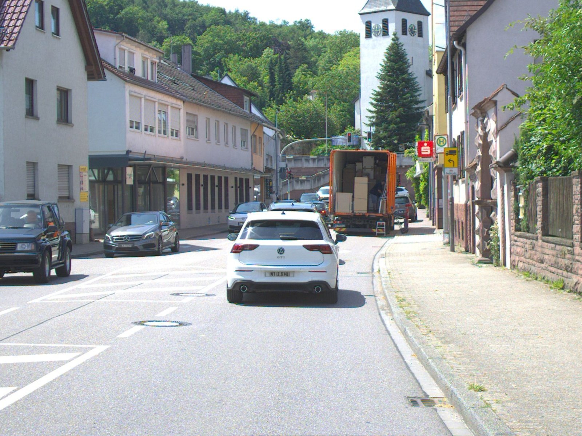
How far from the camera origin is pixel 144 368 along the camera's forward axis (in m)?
11.8

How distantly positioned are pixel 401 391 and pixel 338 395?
611mm

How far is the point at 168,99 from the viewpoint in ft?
196

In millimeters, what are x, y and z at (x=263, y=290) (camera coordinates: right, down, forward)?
(-416, 1083, 18865)

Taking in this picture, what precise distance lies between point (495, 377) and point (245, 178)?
69.1 metres

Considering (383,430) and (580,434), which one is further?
(383,430)

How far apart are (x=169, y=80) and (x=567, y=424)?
5652 centimetres

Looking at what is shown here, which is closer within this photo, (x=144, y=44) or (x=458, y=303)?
(x=458, y=303)

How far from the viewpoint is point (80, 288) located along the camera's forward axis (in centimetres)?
2298

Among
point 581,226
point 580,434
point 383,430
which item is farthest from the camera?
point 581,226

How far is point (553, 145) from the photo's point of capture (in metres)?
22.2

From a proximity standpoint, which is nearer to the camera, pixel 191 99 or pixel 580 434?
pixel 580 434

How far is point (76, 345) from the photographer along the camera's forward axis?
13475 millimetres

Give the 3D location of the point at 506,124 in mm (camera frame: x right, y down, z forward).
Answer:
(5128, -2220, 29657)

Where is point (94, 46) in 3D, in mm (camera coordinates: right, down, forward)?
(-7818, -6794, 49620)

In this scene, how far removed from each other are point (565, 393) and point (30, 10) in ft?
115

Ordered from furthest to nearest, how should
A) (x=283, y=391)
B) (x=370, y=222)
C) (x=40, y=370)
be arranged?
(x=370, y=222) > (x=40, y=370) > (x=283, y=391)

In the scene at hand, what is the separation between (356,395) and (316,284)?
8.41 metres

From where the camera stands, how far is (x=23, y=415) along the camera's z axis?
8996 millimetres

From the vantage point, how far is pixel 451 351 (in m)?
12.6

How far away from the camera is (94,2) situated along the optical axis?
158 feet

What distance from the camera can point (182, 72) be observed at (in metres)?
76.6

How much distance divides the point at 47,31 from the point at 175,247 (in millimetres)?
9856
